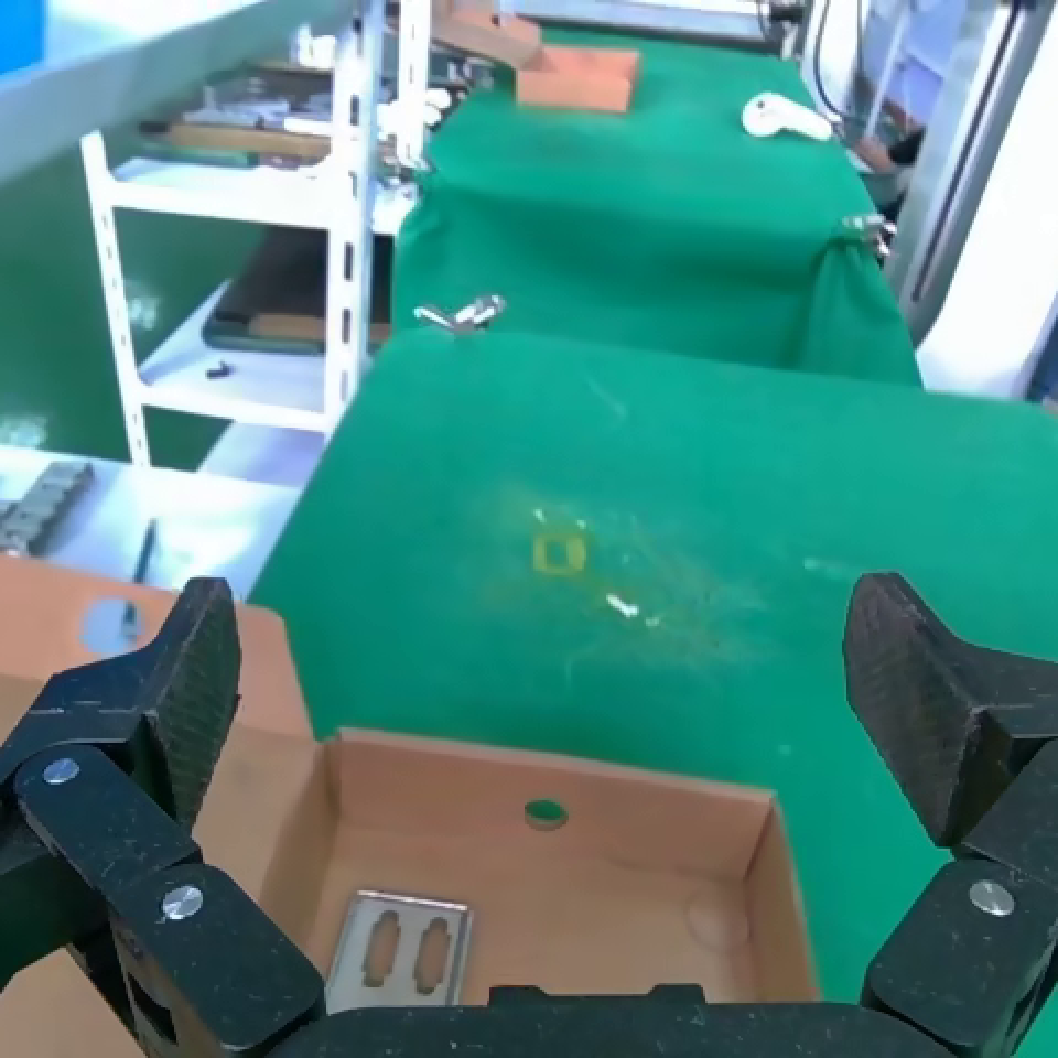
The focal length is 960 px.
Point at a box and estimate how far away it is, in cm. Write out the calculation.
Location: (578, 78)
Opposite edges: (516, 75), (633, 81)
Size in the image = √((633 - 516)² + (81 - 75)²) = 117 px
Real size ≈ 17.9 cm
Depth = focal length × real size / size in the image = 960 × 17.9 / 117 = 146.9 cm
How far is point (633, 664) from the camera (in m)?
0.498
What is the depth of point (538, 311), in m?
1.266
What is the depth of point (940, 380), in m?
1.849
